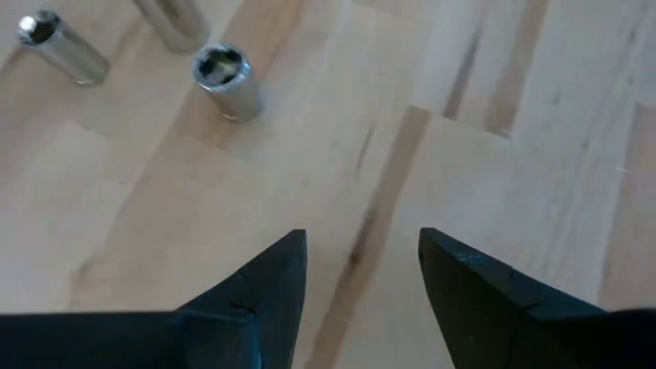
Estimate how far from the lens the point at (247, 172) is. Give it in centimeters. 13.4 centimeters from the camera.
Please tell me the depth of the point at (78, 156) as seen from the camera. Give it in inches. Estimated at 5.4 inches.
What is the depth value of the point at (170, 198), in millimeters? Roughly 132 millimeters from the viewpoint.
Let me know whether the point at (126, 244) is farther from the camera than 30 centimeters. Nope.
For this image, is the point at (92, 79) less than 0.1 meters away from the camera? Nope.
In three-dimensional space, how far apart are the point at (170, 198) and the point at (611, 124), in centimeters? About 18.0 centimeters apart.
